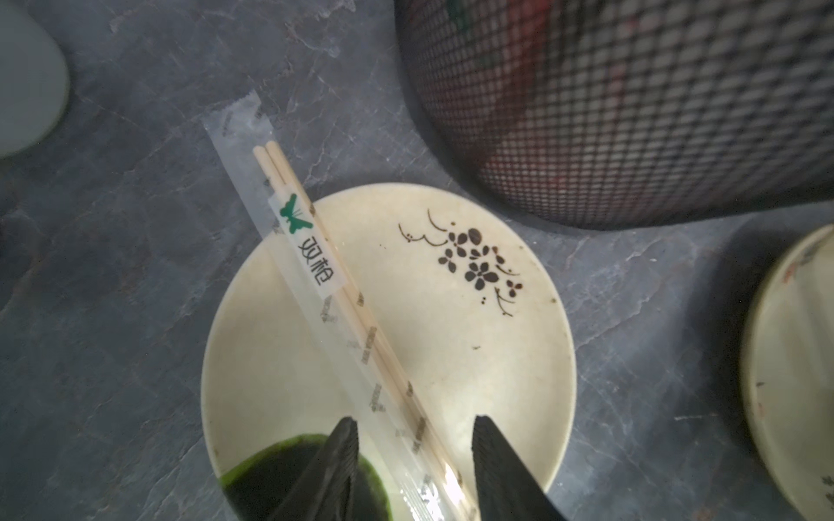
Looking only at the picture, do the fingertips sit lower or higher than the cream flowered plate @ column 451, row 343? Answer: Lower.
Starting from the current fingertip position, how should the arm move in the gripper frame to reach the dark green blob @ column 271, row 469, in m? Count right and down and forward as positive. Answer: [-0.057, 0.033, 0.007]
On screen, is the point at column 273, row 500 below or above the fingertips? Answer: Below.
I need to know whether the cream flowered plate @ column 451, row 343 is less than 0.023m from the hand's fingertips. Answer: No.
